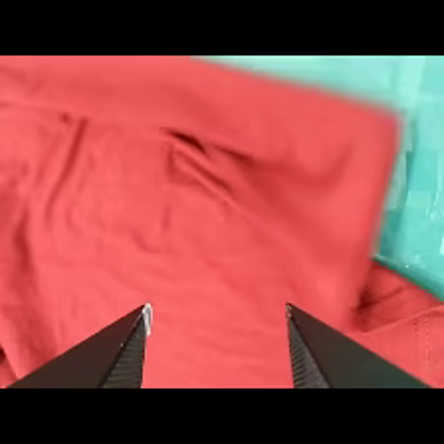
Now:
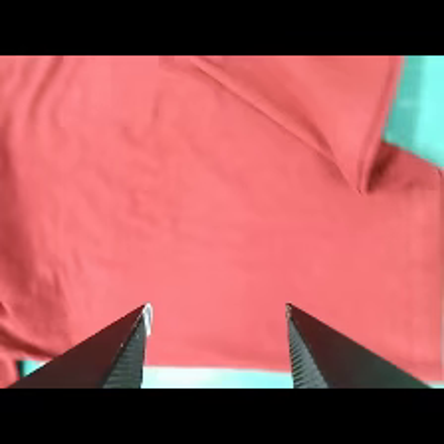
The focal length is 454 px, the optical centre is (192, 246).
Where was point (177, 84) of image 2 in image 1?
[185, 197]
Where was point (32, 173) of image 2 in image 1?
[49, 267]
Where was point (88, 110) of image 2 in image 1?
[101, 213]
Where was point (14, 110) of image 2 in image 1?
[32, 207]
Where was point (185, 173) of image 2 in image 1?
[193, 281]
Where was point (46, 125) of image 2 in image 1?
[61, 224]
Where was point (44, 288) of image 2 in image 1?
hidden
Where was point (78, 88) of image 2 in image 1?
[91, 192]
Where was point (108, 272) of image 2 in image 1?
hidden
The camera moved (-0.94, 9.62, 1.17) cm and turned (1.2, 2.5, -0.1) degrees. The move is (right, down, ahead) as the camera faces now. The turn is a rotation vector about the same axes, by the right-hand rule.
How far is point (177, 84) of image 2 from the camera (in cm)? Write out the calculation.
Same point in image 1: (185, 197)
Lens distortion: small
Without the rotation = (185, 197) rotated by (-1.2, -2.5, 0.1) degrees = (165, 206)
Parallax in y = 206 - 84 = 122 px
Pixels from centre = 206 - 246 = -40 px
Depth = (focal length * move down - pixels from centre * move ahead) / parallax = (454 * 9.62 - (-40) * 1.17) / 122 = (4367.48 - (-46.8)) / 122 = 4414.28 / 122 = 36.2 cm
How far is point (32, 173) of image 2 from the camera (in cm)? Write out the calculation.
Same point in image 1: (49, 267)
Lens distortion: small
Without the rotation = (49, 267) rotated by (-1.2, -2.5, 0.1) degrees = (27, 277)
Parallax in y = 277 - 173 = 104 px
Pixels from centre = 277 - 246 = 31 px
Depth = (focal length * move down - pixels from centre * move ahead) / parallax = (454 * 9.62 - 31 * 1.17) / 104 = (4367.48 - 36.27) / 104 = 4331.21 / 104 = 41.6 cm
